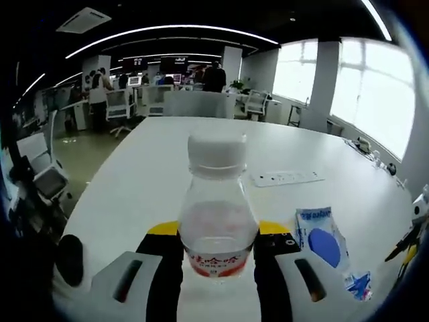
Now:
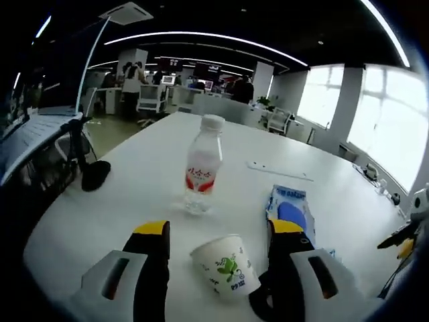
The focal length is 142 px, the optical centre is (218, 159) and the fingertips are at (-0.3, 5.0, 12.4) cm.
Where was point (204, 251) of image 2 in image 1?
out of view
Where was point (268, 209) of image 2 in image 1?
[300, 247]
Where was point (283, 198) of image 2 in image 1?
[310, 223]
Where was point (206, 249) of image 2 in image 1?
out of view
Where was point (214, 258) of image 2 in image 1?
out of view
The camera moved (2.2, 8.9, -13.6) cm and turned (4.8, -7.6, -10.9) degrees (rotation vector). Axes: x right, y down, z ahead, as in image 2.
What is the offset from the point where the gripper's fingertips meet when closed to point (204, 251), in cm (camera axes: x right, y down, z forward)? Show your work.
In image 1: out of view, so can't triangulate
Depth: about 13.7 cm
Right of the camera: about -1.7 cm
Down from the camera: about 10.6 cm
Offset = (right, down, depth) - fingertips = (-1.7, 10.6, 13.7) - (-0.3, 5.0, 12.4) = (-1.4, 5.6, 1.3) cm
Would closing now pinch that exact spot? no
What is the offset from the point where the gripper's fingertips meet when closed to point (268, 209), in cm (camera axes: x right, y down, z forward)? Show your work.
In image 1: (300, 247)
Lens distortion: too large to triangulate
Depth: about 28.2 cm
Right of the camera: about 10.8 cm
Down from the camera: about 10.9 cm
Offset = (right, down, depth) - fingertips = (10.8, 10.9, 28.2) - (-0.3, 5.0, 12.4) = (11.1, 5.9, 15.8) cm
Would closing now pinch that exact spot? no
